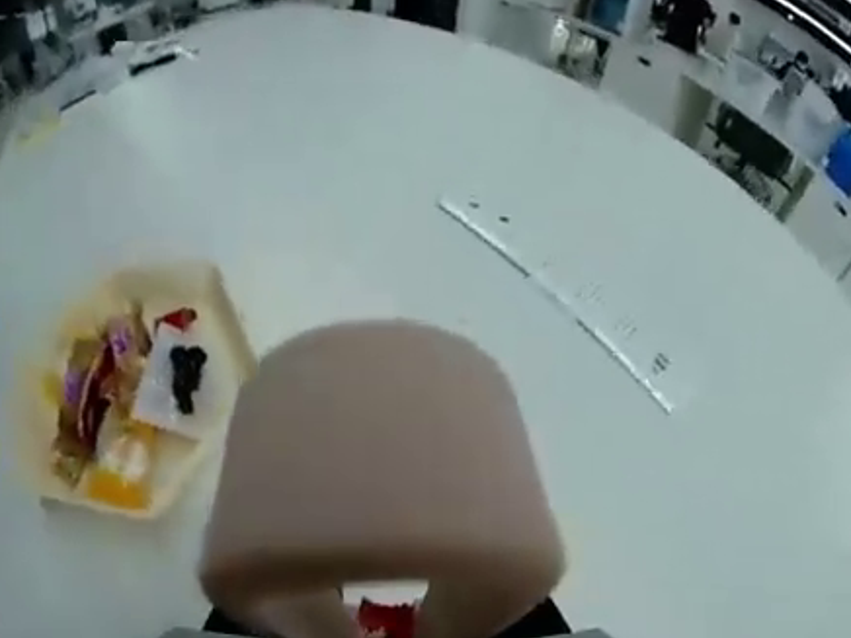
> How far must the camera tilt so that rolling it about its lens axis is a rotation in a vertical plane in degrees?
51°
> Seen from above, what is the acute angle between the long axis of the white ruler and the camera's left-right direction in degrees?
50°
